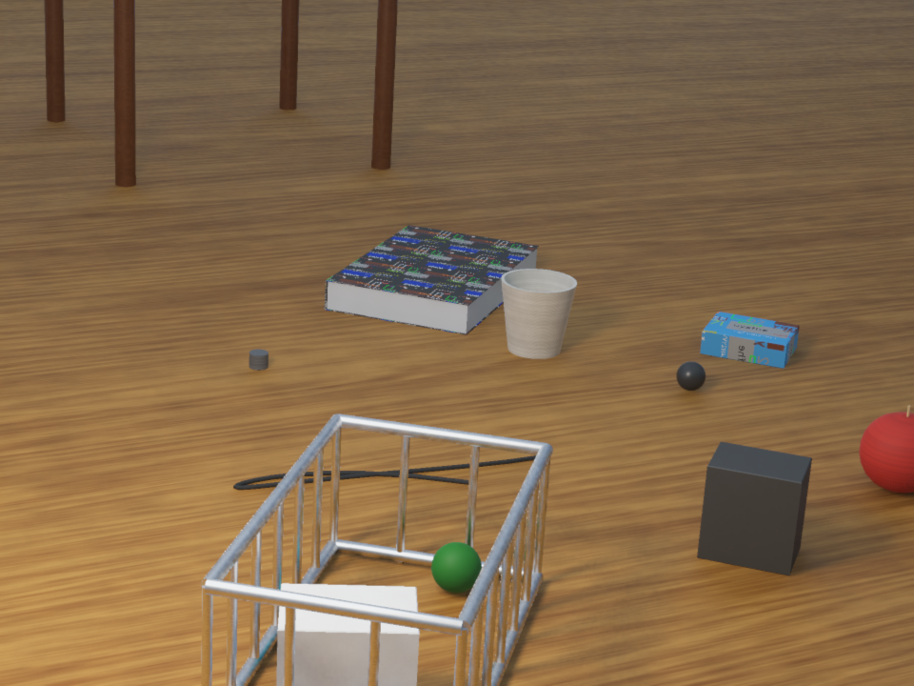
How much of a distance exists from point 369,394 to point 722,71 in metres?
1.825

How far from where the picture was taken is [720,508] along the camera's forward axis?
4.920 feet

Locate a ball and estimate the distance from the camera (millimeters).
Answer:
(456,567), 1418 millimeters

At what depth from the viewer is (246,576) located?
1446mm

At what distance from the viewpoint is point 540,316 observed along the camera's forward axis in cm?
192.0

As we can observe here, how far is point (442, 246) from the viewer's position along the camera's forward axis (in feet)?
7.178

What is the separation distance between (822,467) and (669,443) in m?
0.144

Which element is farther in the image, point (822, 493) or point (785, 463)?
point (822, 493)

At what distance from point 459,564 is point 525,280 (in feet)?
2.014

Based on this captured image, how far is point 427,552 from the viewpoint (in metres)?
1.504

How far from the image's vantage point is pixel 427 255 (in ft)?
7.051

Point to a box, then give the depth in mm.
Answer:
(749,339), 1961 mm

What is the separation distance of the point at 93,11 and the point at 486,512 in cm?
236.9

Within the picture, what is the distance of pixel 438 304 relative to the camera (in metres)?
2.005

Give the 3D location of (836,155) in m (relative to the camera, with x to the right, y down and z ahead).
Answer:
(0.597, -0.294, 2.877)

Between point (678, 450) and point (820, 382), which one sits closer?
point (678, 450)

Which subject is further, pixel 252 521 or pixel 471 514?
pixel 471 514

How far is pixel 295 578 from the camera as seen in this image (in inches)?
54.75

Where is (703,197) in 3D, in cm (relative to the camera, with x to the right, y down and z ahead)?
(35.0, -20.6, 259.6)
